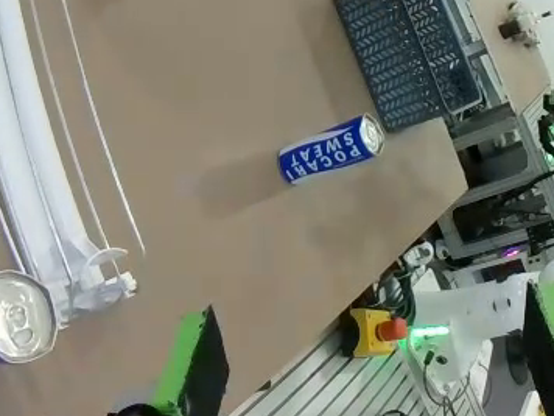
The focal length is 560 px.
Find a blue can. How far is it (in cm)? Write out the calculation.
Pixel: (350, 144)
Edges: (323, 133), (338, 168)
Span in pixels = √((338 − 323)² + (168 − 133)²) = 38 px
True span ≈ 4.8 cm
Distance = focal length × true span / span in pixels = 560 × 4.8 / 38 = 70.7 cm
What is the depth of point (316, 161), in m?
0.701
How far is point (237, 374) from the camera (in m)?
0.549
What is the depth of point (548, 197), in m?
2.671
